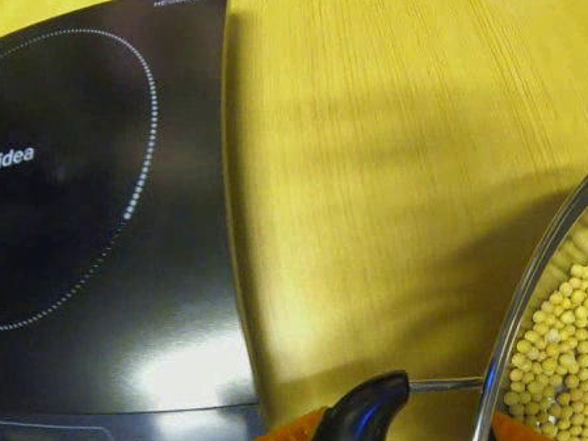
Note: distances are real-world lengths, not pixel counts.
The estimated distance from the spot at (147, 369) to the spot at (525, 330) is 16.9 cm.
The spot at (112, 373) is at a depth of 16.8 cm.
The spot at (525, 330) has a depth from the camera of 15.6 cm.
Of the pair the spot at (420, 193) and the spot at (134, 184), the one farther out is the spot at (420, 193).
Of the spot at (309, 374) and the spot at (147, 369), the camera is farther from the spot at (309, 374).
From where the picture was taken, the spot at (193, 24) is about 21.9 cm away.
